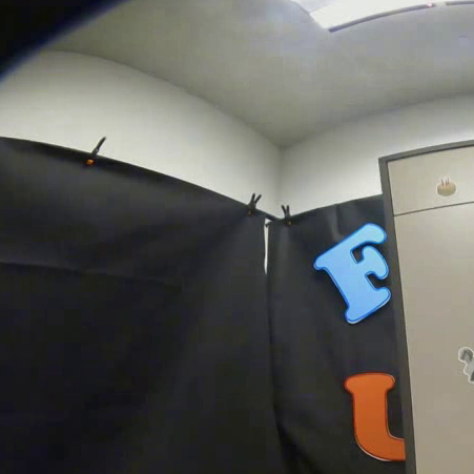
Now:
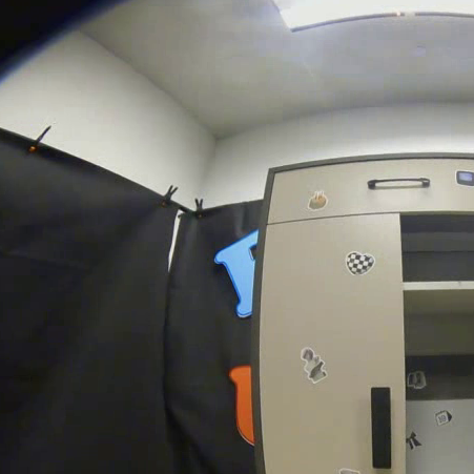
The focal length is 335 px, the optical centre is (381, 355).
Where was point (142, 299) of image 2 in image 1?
[241, 310]
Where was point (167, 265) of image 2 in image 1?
[263, 275]
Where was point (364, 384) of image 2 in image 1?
out of view
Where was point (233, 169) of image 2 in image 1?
[313, 174]
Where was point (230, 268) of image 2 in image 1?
[333, 274]
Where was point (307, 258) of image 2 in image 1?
[450, 248]
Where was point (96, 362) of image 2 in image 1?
[196, 379]
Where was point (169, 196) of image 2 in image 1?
[254, 204]
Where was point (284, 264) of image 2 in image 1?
[422, 257]
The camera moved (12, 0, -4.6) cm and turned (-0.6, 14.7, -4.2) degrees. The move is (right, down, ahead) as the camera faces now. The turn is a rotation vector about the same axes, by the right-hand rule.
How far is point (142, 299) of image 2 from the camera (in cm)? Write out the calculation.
Same point in image 1: (241, 310)
Lens distortion: too large to triangulate
Depth by eye ~ 87.9 cm
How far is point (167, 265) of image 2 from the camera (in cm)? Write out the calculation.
Same point in image 1: (263, 275)
Lens distortion: too large to triangulate
Depth by eye ~ 97.4 cm
